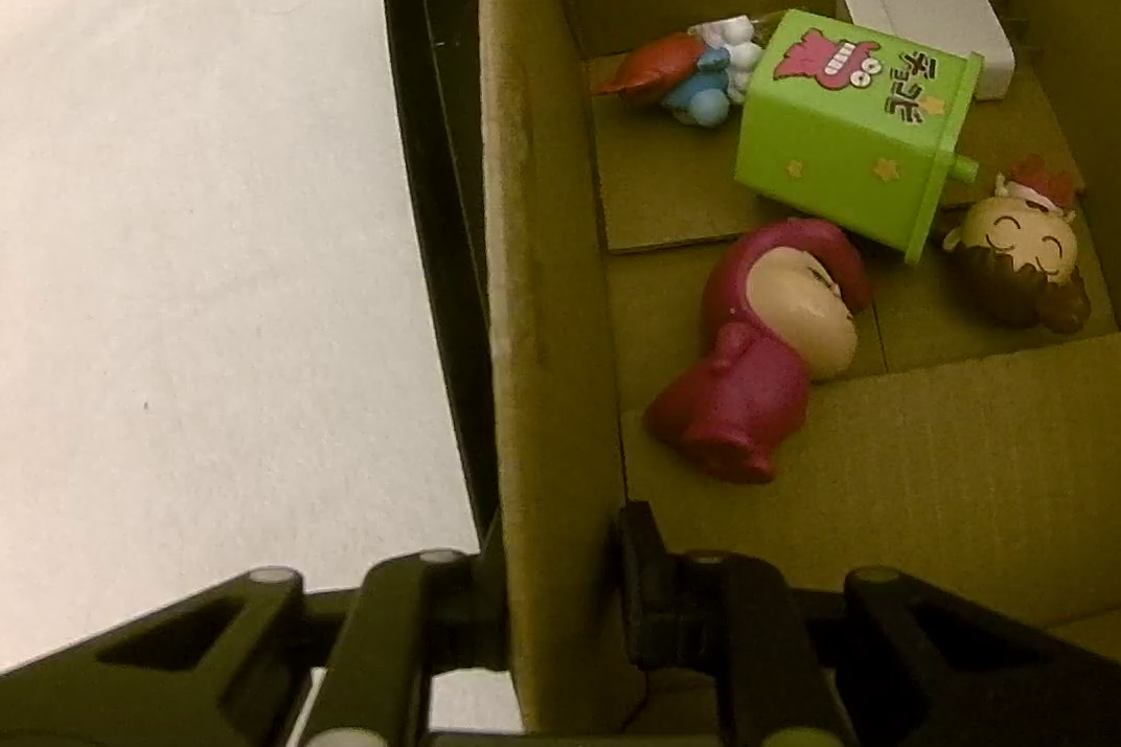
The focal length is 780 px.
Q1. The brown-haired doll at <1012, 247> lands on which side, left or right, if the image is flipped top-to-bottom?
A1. Right.

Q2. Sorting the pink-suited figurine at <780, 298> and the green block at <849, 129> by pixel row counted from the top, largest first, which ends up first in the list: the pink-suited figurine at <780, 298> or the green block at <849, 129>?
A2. The pink-suited figurine.

